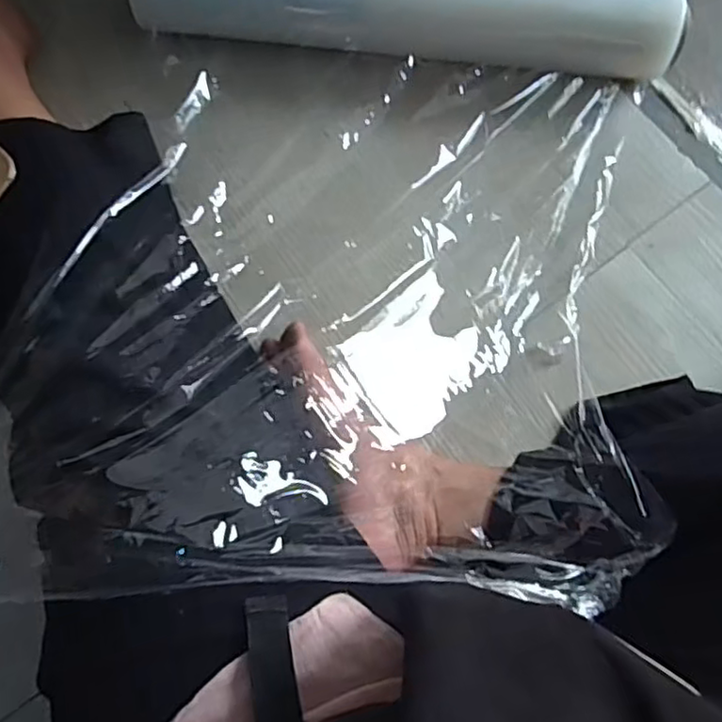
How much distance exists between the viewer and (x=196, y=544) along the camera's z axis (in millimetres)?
383

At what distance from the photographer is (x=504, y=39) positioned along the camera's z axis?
1.964 feet

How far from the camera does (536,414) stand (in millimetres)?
538

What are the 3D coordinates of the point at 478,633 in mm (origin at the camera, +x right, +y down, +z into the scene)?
(47, 108, 266)

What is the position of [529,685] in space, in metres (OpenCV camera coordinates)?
(0.058, 0.112, 0.232)

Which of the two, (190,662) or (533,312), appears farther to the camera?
(533,312)

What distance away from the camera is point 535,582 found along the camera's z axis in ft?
1.351

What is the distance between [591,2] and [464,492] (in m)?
0.457

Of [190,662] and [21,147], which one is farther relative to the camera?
[21,147]

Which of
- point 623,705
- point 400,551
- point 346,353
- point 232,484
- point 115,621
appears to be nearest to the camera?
point 623,705

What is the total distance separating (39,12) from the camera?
0.629 metres

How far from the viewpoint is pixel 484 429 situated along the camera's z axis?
1.742 feet

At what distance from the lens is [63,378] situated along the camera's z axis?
417mm

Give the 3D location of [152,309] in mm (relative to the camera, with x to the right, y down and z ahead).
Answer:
(-150, -38, 457)

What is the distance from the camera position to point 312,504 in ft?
1.399

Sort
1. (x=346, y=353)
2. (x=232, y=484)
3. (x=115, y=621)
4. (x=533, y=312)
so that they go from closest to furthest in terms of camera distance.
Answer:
(x=115, y=621)
(x=232, y=484)
(x=346, y=353)
(x=533, y=312)

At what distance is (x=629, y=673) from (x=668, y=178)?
50.7 centimetres

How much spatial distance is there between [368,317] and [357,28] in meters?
0.291

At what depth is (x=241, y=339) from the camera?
449mm

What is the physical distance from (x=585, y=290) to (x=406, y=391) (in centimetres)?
19.7

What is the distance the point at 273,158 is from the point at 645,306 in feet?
1.166

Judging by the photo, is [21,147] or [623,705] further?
[21,147]

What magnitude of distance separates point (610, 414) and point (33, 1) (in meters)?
0.690
